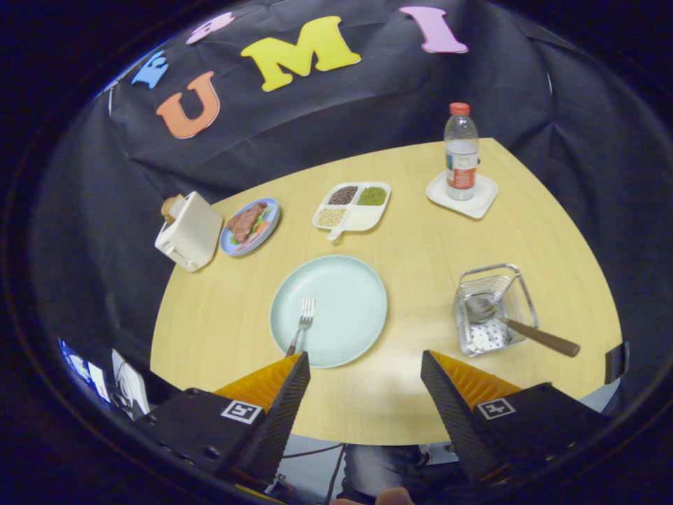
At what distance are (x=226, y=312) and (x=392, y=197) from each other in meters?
0.48

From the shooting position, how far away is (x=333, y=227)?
463mm

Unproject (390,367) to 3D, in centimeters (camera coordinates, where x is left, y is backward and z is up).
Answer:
(-6.8, -26.7, -18.1)

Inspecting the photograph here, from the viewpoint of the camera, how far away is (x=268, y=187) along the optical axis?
763mm

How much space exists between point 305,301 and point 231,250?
294mm

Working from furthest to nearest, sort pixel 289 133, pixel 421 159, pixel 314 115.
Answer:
pixel 289 133
pixel 314 115
pixel 421 159

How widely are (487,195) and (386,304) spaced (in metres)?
0.34

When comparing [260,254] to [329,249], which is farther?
[260,254]

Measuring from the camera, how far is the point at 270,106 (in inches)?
23.66

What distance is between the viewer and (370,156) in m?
0.66

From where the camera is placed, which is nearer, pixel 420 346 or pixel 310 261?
pixel 420 346

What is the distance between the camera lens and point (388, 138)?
69.8 centimetres

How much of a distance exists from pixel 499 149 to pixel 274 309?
0.77 metres

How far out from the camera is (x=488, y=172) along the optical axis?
43.2 cm

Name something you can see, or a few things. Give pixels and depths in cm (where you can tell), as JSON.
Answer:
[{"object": "wire cutlery holder", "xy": [494, 310]}, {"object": "white toaster", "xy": [189, 231], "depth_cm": 51.8}, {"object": "water bottle", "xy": [460, 151]}, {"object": "metal fork", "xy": [303, 321], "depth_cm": 36.2}, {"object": "pale green plate", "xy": [343, 294], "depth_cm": 36.9}, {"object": "spoon", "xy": [518, 327], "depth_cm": 15.9}]

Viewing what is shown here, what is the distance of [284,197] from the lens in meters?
0.67

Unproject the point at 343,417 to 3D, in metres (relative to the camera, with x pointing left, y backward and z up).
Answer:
(0.003, -0.234, -0.265)

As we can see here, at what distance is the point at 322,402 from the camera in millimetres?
260
